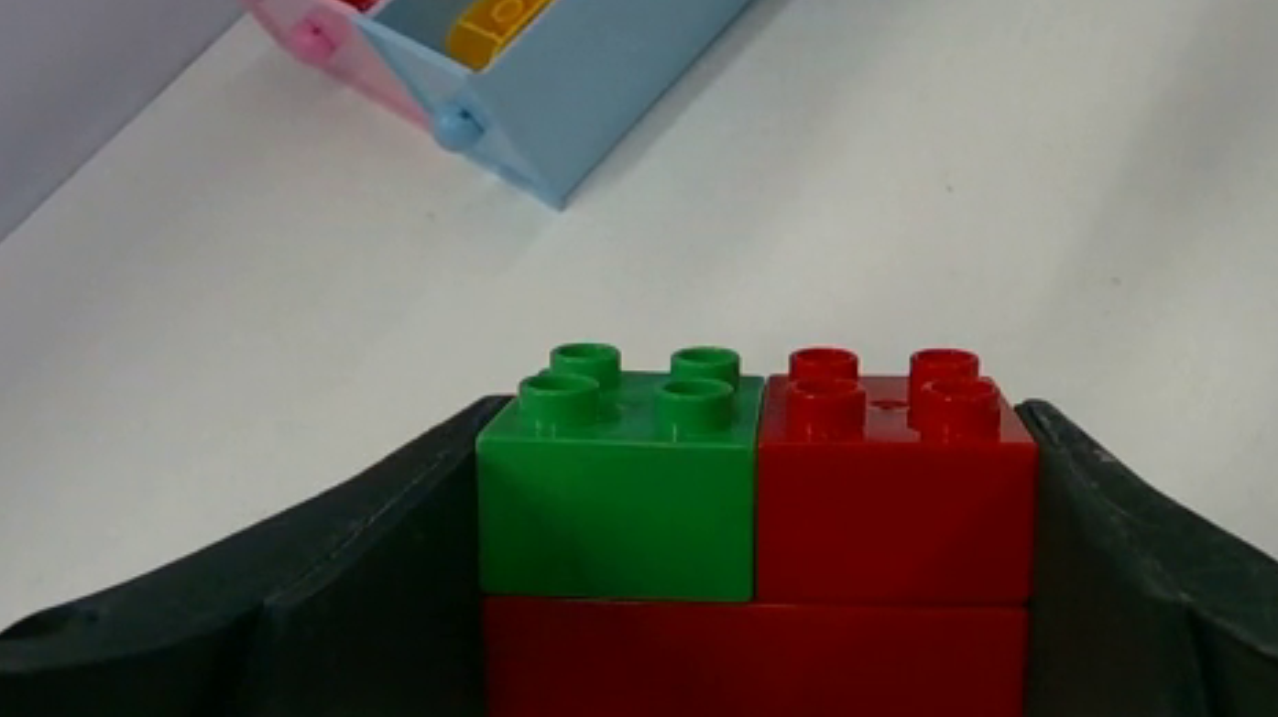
Question: Tell me how wide the red lego at [897, 479] is.
1) 1.9 in
2) 1.2 in
Answer: 2)

Question: how wide would u say the green brick at [617, 473] is
1) 1.2 in
2) 1.8 in
3) 0.8 in
4) 2.5 in
Answer: 1)

Question: Could you work out the distance between the green brick at [617, 473] and the red lego at [897, 479]?
1) 1.2 in
2) 0.8 in
3) 1.7 in
Answer: 1)

